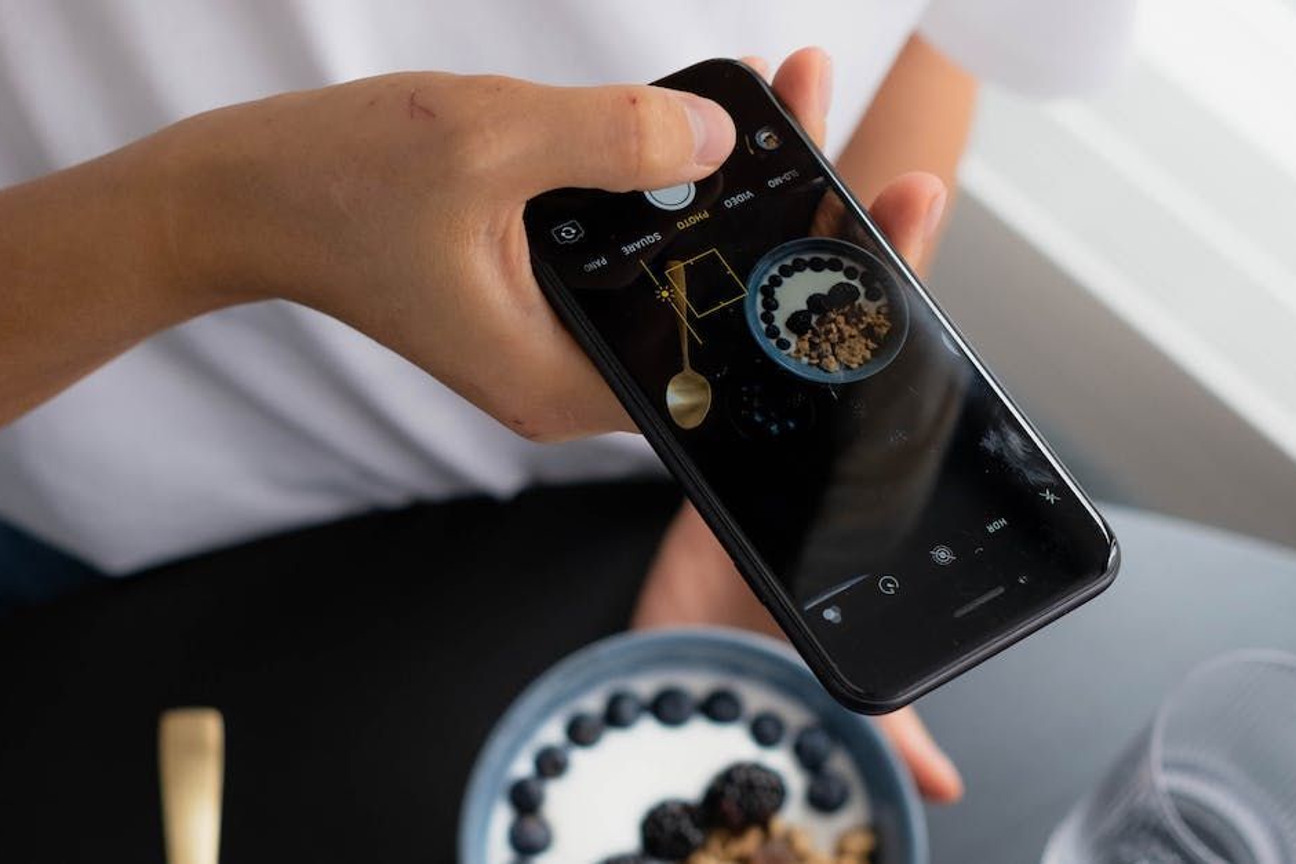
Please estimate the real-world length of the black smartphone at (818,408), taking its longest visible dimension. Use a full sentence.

In real life, the black smartphone at (818,408) is about 13.8 cm long.

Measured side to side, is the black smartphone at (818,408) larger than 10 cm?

No.

